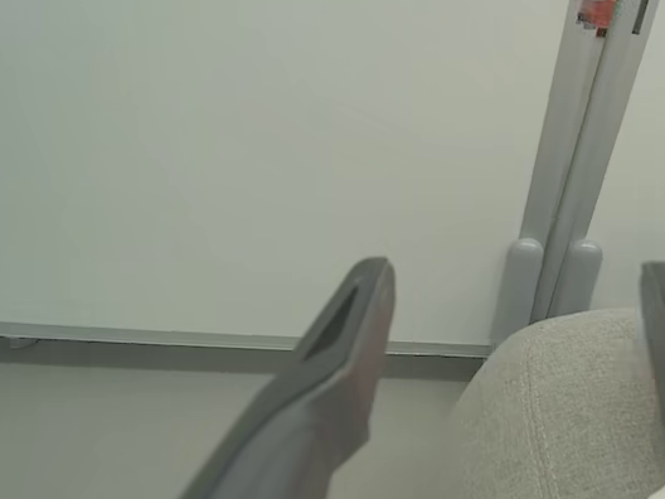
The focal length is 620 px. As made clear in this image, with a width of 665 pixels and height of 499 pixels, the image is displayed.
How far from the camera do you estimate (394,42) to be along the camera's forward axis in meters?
0.551

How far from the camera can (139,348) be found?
2.772 feet

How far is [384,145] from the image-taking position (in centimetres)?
60.6

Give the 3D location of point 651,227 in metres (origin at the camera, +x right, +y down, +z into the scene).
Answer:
(0.350, -0.023, 0.628)

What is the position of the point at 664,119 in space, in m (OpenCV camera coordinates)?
(0.327, -0.131, 0.559)

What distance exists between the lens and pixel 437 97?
0.574m

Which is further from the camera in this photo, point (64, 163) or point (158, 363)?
point (158, 363)

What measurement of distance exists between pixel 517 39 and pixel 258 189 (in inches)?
11.42

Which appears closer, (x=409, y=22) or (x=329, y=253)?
(x=409, y=22)

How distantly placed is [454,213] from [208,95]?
25.9 cm

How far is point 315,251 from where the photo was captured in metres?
0.680

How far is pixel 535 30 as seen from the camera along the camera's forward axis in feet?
1.738

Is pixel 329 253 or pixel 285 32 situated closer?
pixel 285 32

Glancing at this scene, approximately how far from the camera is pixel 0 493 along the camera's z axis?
0.686m

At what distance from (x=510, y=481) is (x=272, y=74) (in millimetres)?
410

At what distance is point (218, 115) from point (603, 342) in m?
0.408

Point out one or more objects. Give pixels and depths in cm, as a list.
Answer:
- seat [545, 479]: 30.2 cm

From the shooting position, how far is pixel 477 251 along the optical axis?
2.172 feet
